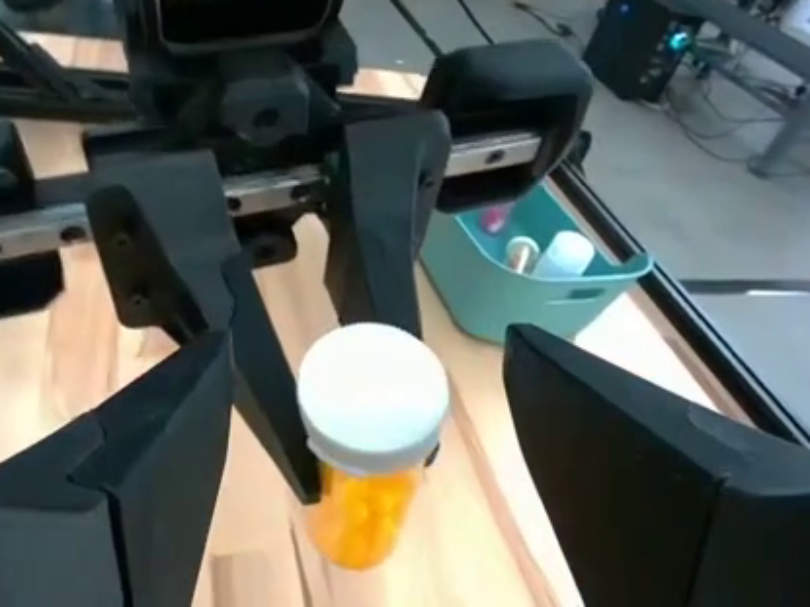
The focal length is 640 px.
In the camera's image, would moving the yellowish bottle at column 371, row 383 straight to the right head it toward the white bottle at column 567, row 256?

Yes

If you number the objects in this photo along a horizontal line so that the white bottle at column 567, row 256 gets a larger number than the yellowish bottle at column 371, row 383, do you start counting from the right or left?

Left

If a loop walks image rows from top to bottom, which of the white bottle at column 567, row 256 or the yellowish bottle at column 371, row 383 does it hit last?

The yellowish bottle

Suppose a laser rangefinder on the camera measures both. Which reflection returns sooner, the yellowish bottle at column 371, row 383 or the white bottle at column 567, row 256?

The yellowish bottle

